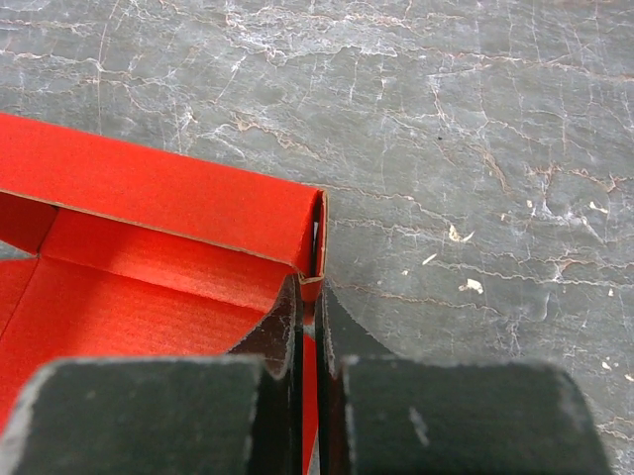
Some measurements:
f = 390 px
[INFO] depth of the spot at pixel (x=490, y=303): 6.8 in
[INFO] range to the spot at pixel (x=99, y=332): 6.4 in
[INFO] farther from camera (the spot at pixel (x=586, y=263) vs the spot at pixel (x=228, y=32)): the spot at pixel (x=228, y=32)
